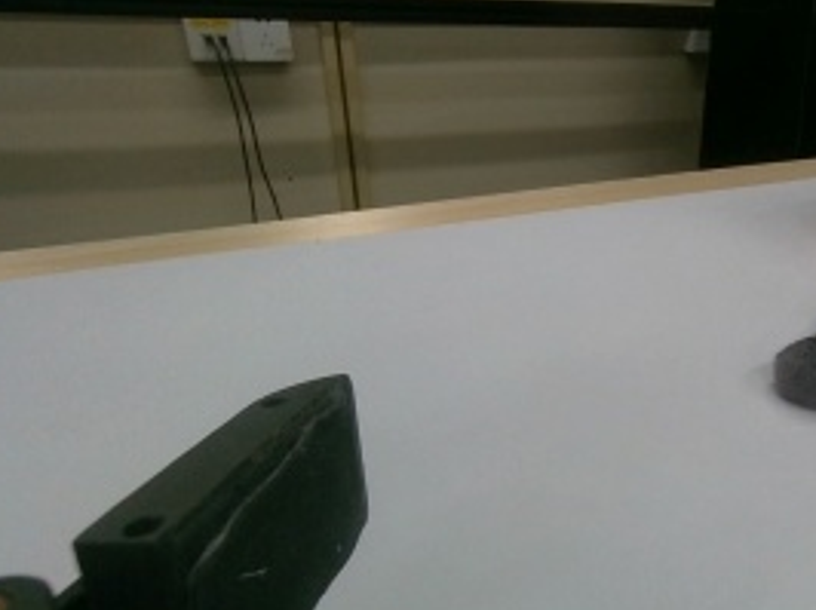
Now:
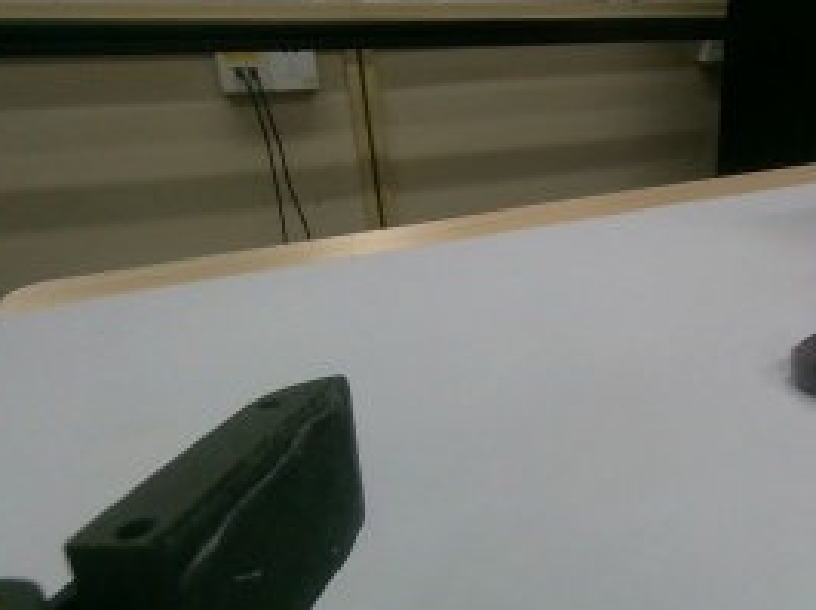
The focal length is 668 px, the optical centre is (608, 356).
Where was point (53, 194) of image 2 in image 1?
[5, 159]
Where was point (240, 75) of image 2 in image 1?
[210, 42]
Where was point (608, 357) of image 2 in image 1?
[585, 356]
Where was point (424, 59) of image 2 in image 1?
[404, 36]
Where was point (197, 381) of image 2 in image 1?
[143, 370]
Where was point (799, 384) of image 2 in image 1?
[781, 392]
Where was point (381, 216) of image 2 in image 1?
[356, 196]
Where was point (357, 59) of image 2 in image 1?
[333, 32]
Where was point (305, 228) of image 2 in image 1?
[275, 206]
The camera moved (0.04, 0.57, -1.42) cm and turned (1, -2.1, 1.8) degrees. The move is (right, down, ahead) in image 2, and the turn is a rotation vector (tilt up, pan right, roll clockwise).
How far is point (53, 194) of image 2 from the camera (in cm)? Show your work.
Same point in image 1: (5, 159)
Lens distortion: small
With the camera's turn undone = (5, 159) rotated by (-1, 2.1, -1.8) degrees = (45, 196)
Disparity in x = 45 − 53 = -8 px, too small to triangulate
Estimated depth ≈ 116.4 cm
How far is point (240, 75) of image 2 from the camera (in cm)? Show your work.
Same point in image 1: (210, 42)
Lens distortion: small
With the camera's turn undone = (210, 42) rotated by (-1, 2.1, -1.8) degrees = (236, 74)
Disparity in x = 236 − 240 = -4 px, too small to triangulate
Estimated depth ≈ 122.7 cm
